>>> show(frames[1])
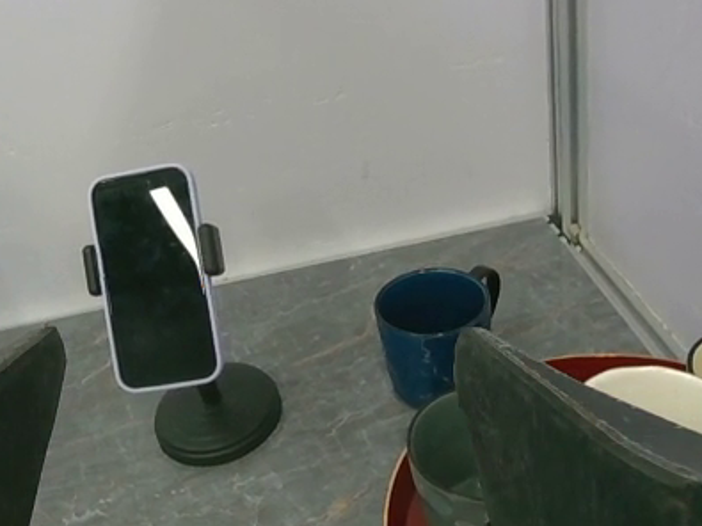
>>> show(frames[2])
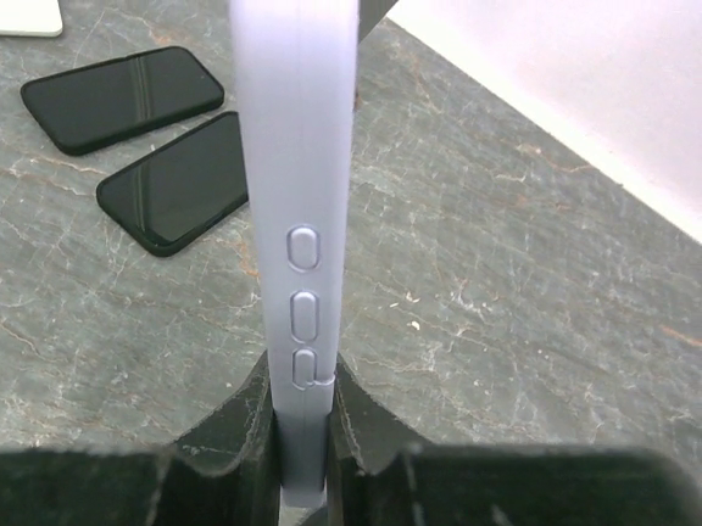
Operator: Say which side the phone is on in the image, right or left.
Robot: left
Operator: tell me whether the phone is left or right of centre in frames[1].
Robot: left
